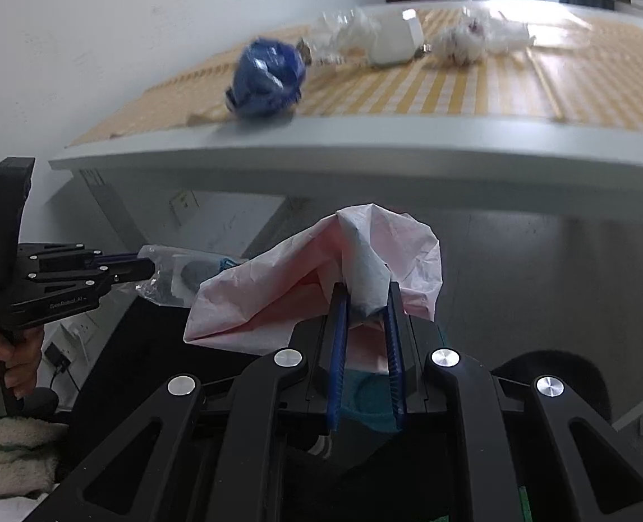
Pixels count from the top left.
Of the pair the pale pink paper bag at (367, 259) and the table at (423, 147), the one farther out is the table.
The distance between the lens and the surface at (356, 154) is 23 centimeters.
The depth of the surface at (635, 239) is 86 centimeters.
